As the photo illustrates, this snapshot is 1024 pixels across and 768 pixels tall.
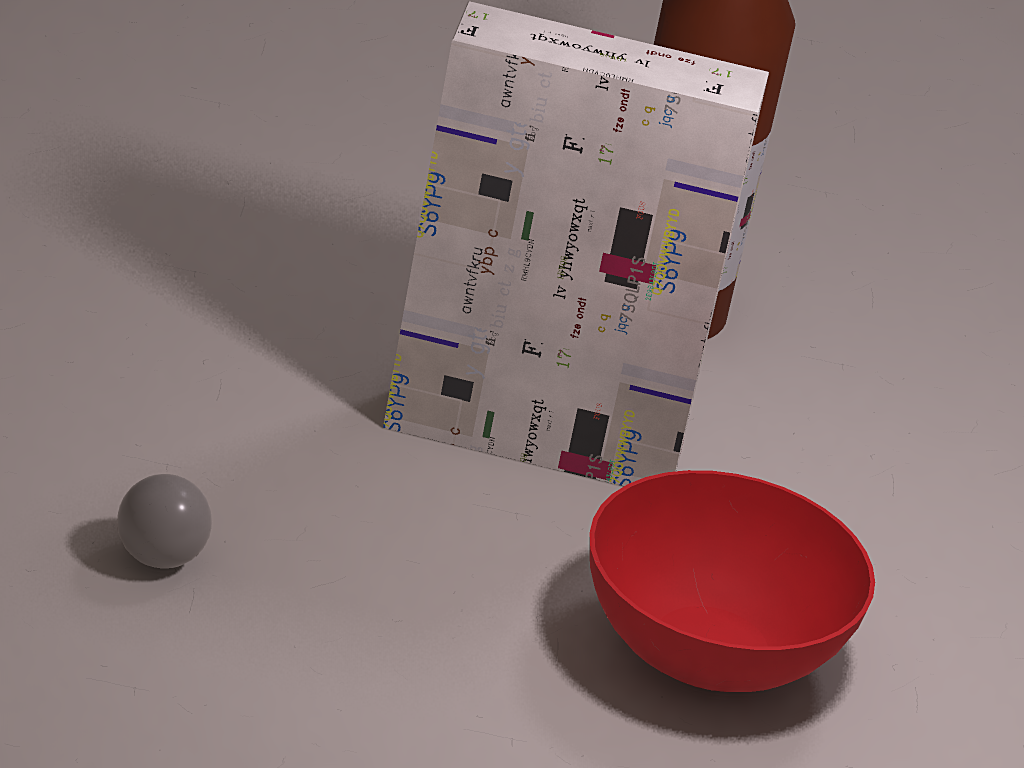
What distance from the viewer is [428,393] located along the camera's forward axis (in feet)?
8.337

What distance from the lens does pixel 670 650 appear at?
2.337m

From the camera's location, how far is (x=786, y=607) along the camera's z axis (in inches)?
96.59

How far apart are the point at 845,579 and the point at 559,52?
0.364 m

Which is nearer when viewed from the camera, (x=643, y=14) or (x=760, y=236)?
(x=760, y=236)

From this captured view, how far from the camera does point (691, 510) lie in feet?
8.092

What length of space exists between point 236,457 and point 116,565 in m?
0.142

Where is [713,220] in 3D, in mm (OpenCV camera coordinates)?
(123, -100, 2434)

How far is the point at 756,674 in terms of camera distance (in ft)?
7.680

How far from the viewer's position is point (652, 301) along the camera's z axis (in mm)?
2474

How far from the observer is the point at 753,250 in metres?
2.811

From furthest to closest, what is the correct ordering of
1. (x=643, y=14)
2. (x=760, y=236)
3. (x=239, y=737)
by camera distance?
(x=643, y=14)
(x=760, y=236)
(x=239, y=737)

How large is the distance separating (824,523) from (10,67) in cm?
74.8

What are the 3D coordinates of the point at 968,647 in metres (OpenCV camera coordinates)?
(0.282, 0.163, 2.473)

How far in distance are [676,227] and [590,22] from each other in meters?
0.627

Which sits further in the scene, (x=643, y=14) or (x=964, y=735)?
(x=643, y=14)

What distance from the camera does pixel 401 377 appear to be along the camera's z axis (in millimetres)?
2538
